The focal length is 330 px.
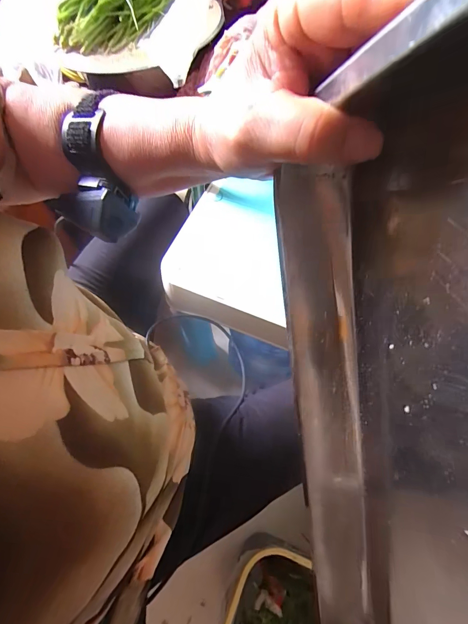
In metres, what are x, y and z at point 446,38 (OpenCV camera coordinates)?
(0.054, -0.070, 0.084)

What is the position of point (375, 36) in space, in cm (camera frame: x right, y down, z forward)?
(4.5, -8.8, 10.4)

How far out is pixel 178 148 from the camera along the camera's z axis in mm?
201

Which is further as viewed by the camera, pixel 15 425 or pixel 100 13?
pixel 100 13

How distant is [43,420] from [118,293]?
13.65 inches

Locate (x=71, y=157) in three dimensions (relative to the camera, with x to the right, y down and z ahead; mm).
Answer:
(-121, -116, 238)

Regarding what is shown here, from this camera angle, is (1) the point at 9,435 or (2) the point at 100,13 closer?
(1) the point at 9,435

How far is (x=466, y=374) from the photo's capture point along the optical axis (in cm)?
14.1

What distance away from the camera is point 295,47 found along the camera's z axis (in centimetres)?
13.8

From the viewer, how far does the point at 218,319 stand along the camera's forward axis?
534mm

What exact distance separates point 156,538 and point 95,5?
85.9 centimetres

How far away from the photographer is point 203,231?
0.627 metres

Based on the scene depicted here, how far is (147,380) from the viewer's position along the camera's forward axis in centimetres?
33.0

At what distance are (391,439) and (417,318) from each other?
82 mm

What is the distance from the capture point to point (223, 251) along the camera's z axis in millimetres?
639

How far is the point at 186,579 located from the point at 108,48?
1.084 meters

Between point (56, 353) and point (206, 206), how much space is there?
43.8 centimetres

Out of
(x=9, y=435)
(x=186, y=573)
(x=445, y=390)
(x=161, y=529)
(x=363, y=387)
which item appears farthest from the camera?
(x=186, y=573)

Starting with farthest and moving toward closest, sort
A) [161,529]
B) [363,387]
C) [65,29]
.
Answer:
[65,29], [161,529], [363,387]

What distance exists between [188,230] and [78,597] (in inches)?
21.55

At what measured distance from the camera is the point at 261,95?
0.145m

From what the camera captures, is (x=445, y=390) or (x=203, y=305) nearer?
(x=445, y=390)

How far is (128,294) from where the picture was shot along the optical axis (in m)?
0.524
